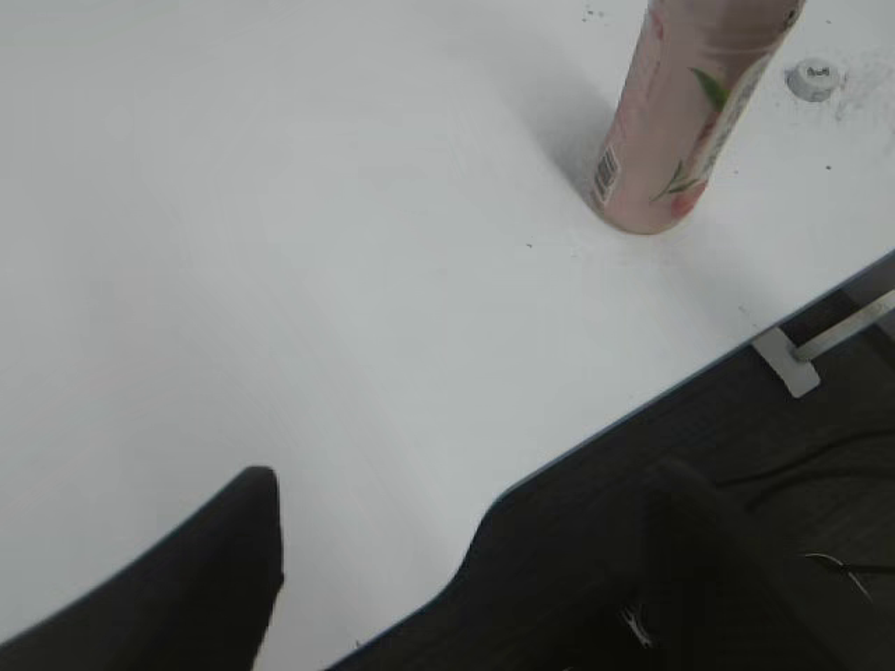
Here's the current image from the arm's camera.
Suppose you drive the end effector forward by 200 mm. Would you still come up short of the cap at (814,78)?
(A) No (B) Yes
B
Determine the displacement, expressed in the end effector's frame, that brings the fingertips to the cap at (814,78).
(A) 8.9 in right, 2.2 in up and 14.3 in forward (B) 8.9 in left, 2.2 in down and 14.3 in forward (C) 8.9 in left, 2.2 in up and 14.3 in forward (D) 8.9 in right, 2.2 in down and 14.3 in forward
A
